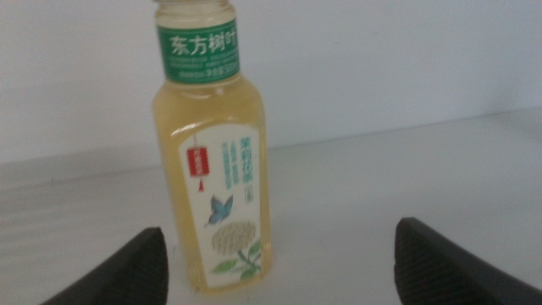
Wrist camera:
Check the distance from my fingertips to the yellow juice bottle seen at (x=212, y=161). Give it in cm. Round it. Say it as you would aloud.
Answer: Ten centimetres.
